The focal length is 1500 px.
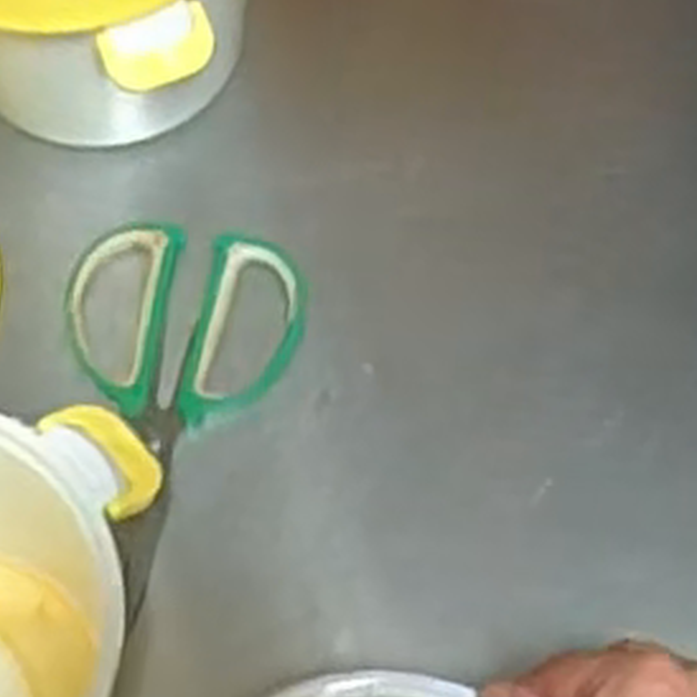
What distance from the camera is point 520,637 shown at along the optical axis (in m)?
0.626

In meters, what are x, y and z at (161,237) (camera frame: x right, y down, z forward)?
(-0.087, -0.051, 0.699)

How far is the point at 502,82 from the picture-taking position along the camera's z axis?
91.5 centimetres

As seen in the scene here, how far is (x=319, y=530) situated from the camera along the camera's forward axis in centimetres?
65.1

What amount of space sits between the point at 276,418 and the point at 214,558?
7.2cm

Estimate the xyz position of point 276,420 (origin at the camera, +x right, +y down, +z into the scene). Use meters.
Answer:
(-0.032, 0.032, 0.673)

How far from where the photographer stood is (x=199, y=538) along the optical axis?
2.109 ft

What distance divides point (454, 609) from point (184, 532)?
0.391 ft

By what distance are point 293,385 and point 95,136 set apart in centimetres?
17.0

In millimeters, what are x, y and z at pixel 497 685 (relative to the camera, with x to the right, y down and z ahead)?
(55, 125, 557)

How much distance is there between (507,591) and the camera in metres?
0.638

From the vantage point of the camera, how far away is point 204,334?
68.1 centimetres

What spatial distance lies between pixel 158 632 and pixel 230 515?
0.059 meters

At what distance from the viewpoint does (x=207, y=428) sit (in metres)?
0.665

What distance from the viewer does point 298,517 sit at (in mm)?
653

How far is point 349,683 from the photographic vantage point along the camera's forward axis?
22.23 inches
